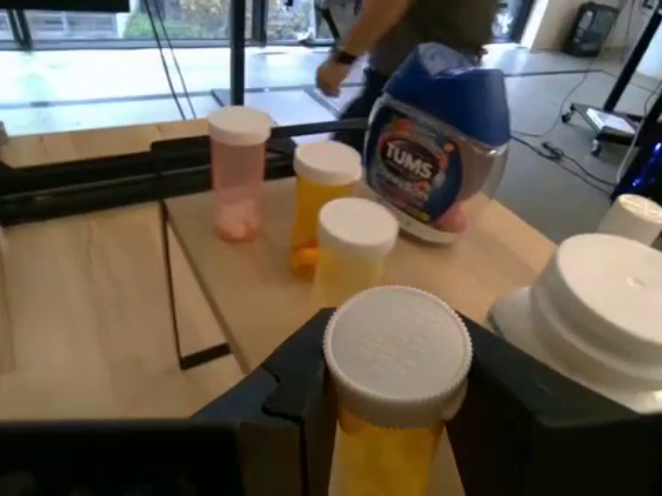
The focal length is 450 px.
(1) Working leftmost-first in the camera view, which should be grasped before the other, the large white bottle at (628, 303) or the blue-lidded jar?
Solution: the blue-lidded jar
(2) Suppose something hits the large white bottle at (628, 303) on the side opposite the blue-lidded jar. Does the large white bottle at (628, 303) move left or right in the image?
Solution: left
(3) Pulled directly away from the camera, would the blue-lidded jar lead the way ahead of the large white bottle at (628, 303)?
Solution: yes
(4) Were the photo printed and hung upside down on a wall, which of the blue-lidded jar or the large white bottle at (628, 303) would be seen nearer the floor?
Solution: the blue-lidded jar
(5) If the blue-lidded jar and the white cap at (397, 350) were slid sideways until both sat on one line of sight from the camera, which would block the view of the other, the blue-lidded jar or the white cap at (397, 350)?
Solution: the white cap
